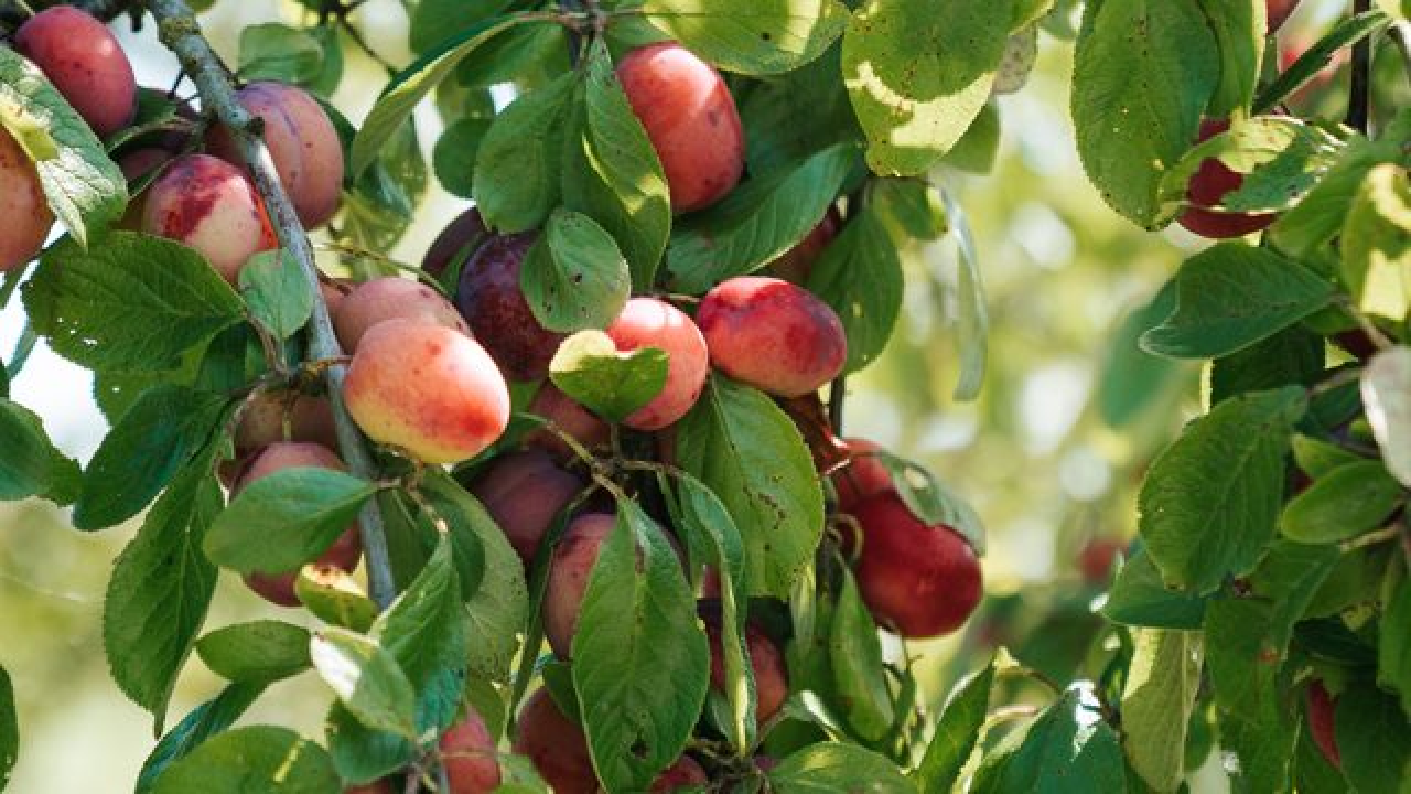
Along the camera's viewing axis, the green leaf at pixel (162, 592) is 85.6 cm out.
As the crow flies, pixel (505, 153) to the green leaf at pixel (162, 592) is 16.4 cm.
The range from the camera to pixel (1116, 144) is 88.5 cm.
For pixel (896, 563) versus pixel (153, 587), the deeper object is pixel (896, 563).
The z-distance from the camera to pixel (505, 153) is 93.7 cm.
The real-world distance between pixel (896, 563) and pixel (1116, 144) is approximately 21.5 cm.
